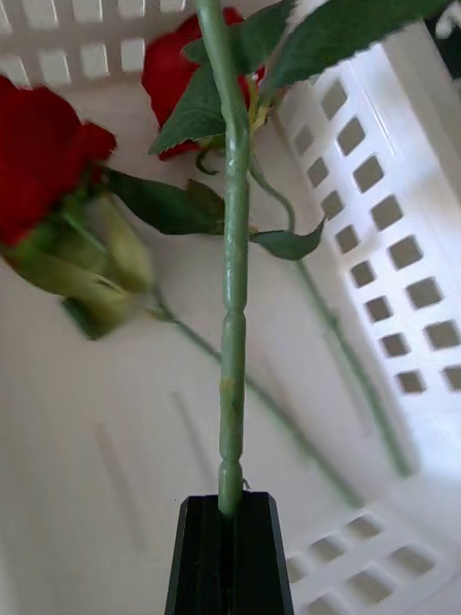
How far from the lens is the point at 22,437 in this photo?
8.56 inches

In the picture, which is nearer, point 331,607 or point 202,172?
point 331,607

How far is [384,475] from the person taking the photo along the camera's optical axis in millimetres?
260

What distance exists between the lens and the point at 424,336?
0.23 metres

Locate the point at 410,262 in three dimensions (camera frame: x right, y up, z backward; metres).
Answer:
(0.099, 0.025, -0.225)

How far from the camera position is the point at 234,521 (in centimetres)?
9.1

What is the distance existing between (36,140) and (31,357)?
117mm

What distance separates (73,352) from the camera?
23.2cm

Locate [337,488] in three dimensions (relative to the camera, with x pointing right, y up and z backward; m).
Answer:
(0.066, -0.112, -0.252)

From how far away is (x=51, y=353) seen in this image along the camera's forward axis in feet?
0.75

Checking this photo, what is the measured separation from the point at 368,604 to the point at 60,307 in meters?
0.22

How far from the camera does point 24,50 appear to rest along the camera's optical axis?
0.741ft

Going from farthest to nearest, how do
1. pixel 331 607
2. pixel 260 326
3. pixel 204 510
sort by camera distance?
1. pixel 260 326
2. pixel 331 607
3. pixel 204 510

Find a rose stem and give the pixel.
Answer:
(234, 282)

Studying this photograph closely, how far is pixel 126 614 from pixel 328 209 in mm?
264

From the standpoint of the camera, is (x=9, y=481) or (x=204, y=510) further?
(x=9, y=481)

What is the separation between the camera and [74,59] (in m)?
0.24

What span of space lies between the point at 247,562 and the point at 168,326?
177 millimetres
